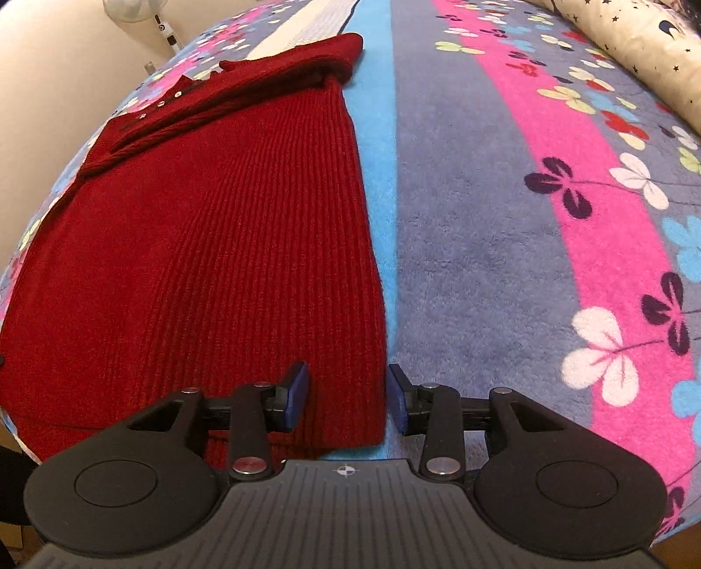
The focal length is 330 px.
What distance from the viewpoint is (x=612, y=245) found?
0.587 feet

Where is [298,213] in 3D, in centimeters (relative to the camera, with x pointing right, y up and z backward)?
(-3.4, 5.5, -22.3)

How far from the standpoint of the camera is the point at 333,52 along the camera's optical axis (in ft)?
1.05

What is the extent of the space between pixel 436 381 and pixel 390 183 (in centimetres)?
14.9

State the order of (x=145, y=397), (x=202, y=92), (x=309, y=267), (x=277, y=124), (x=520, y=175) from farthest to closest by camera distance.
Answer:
(x=202, y=92)
(x=277, y=124)
(x=520, y=175)
(x=309, y=267)
(x=145, y=397)

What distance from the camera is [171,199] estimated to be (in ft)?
0.91

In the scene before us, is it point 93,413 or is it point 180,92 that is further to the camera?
point 180,92

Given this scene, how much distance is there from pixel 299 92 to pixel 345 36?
165 millimetres

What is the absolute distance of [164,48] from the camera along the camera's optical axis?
153.1 centimetres

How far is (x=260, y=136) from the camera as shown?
29.4 cm

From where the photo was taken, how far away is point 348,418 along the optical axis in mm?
137

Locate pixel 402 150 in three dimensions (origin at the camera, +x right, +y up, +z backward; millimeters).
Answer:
(46, 119, -255)

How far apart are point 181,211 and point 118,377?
0.514 feet

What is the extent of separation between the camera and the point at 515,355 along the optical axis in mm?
161

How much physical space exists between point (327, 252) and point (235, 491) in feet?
0.54

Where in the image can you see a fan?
(131, 8)

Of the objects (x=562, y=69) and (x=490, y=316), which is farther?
(x=562, y=69)

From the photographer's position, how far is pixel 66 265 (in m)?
0.28
